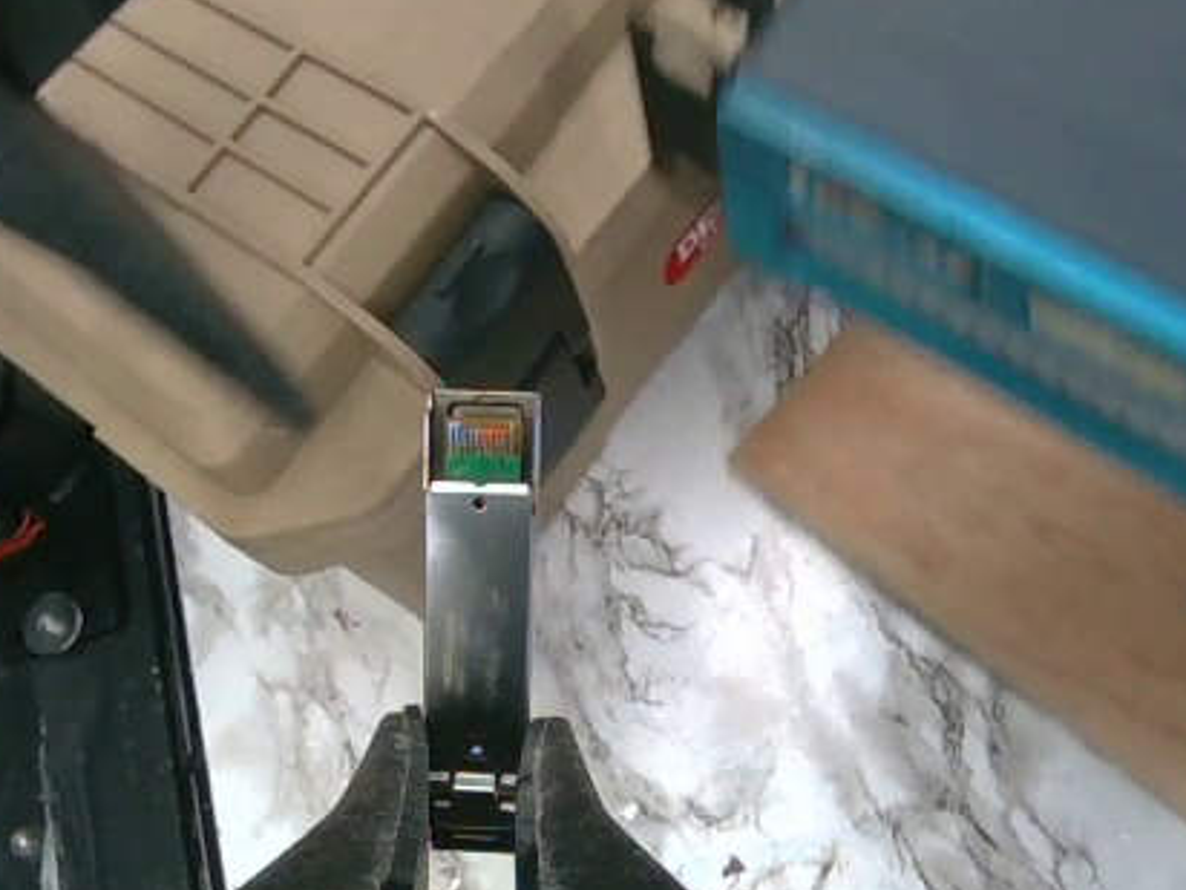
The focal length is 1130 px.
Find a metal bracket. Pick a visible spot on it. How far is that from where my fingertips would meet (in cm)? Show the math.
Where the fingertips would meet: pixel (496, 741), depth ≈ 14.9 cm
Metal bracket: pixel (479, 496), depth ≈ 13.5 cm
Forward = object depth - fingertip depth = 13.5 - 14.9 = -1.4 cm
Right of the fingertips ≈ -0.2 cm
Down from the fingertips ≈ -3.1 cm
Total distance = √(forward² + right² + down²) = √((-1.4)² + (-0.2)² + (-3.1)²) = 3.4 cm
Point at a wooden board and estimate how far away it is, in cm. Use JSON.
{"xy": [1014, 540], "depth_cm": 43.5}
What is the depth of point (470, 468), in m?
0.135
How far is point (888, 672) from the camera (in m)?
0.443
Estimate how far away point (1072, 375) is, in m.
0.146
